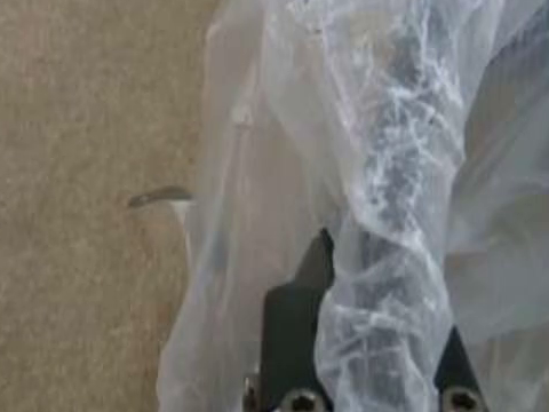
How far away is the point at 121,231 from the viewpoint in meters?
0.40

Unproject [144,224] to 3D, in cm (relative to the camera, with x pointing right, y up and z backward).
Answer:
(-9.4, -1.1, -40.8)

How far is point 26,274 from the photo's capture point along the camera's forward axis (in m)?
0.38

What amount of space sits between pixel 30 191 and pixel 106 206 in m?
0.05

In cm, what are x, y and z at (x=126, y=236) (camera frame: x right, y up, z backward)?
(-10.6, -1.7, -40.2)

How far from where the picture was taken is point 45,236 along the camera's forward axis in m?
0.39

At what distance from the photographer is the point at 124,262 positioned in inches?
15.55

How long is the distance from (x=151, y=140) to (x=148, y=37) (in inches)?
2.83

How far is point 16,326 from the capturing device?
14.35 inches

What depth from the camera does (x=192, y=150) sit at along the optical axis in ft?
1.43

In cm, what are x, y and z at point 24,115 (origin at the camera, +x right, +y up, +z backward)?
(-18.2, 4.9, -41.7)

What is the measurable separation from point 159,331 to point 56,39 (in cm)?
19.3

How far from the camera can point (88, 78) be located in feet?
1.44

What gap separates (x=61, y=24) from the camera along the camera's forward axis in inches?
17.68

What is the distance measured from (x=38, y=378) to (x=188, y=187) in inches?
5.75

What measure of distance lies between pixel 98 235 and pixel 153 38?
0.14 metres

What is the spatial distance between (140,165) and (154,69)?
0.07 m

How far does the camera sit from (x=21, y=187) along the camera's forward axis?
398 millimetres
